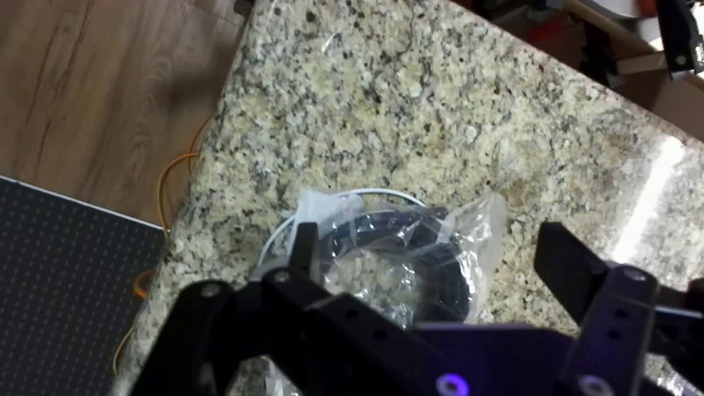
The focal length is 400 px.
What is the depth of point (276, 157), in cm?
28.3
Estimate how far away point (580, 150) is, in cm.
33.3
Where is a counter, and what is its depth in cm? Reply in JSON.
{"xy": [379, 121], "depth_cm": 29.4}
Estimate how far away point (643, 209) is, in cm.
35.6
